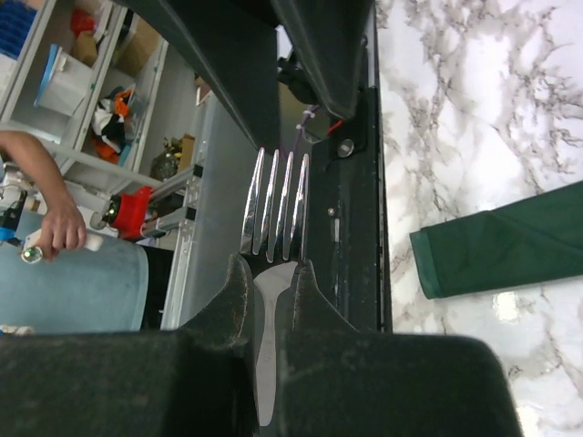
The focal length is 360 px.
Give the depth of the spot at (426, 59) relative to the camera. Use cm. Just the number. 49.4
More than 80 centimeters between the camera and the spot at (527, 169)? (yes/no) no
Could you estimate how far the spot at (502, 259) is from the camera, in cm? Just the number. 33.6
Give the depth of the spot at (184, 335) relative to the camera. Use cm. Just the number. 3.7
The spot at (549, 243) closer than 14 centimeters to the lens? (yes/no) no
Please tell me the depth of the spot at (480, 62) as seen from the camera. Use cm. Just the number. 43.3
